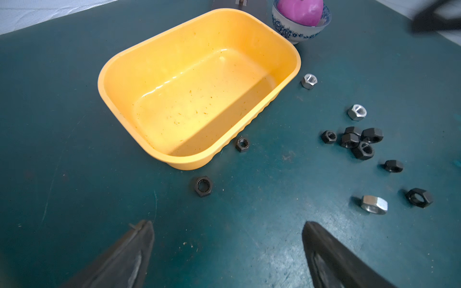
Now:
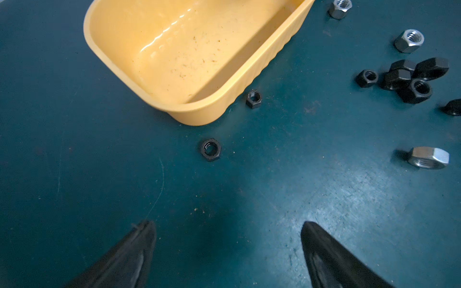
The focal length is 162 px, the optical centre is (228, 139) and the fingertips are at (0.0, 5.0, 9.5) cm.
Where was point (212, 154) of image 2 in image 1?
[204, 190]
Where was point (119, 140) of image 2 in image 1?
[116, 171]
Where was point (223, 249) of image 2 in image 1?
[208, 285]
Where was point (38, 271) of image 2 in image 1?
out of view
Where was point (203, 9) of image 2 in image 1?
[200, 69]
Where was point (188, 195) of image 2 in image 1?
[179, 229]
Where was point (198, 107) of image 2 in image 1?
[194, 160]
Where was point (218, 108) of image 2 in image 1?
[211, 156]
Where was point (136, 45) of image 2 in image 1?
[138, 92]
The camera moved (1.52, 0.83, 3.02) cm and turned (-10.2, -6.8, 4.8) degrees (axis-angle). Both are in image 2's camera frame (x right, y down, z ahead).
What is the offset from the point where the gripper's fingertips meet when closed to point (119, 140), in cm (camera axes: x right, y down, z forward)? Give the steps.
Same point in image 1: (116, 171)
Lens distortion: small
Without the rotation = (116, 171) rotated by (10.2, 6.8, -4.8) degrees = (146, 148)
Disparity in x = 146 - 119 = 27 px
Pixels from centre = 146 - 228 = -82 px
Depth = (focal length × move right - pixels from centre × move ahead) / disparity = (162 × 1.52 - (-82) × 3.02) / 27 = (246.24 - (-247.64)) / 27 = 493.88 / 27 = 18.3 cm
Right of the camera = (x - centre x) × depth / focal length = (119 - 228) × 18.3 / 162 = -12.3 cm
Down from the camera = (y - centre y) × depth / focal length = (140 - 139) × 18.3 / 162 = 0.1 cm
Offset = (right, down, depth) - fingertips = (-12.3, 0.1, 18.3) - (0.0, 5.0, 9.5) = (-12.3, -4.9, 8.8) cm
Would the fingertips close on that exact spot? no
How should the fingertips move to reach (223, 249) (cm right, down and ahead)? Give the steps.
Same point in image 1: (208, 285)
Lens distortion: small
Without the rotation = (208, 285) rotated by (10.2, 6.8, -4.8) degrees = (238, 239)
Disparity in x = 238 - 223 = 15 px
Pixels from centre = 238 - 228 = 10 px
Depth = (focal length × move right - pixels from centre × move ahead) / disparity = (162 × 1.52 - 10 × 3.02) / 15 = (246.24 - 30.2) / 15 = 216.04 / 15 = 14.4 cm
Right of the camera ≈ -0.4 cm
Down from the camera ≈ 9.2 cm
Offset = (right, down, depth) - fingertips = (-0.4, 9.2, 14.4) - (0.0, 5.0, 9.5) = (-0.4, 4.2, 4.9) cm
Would the fingertips close on that exact spot? no
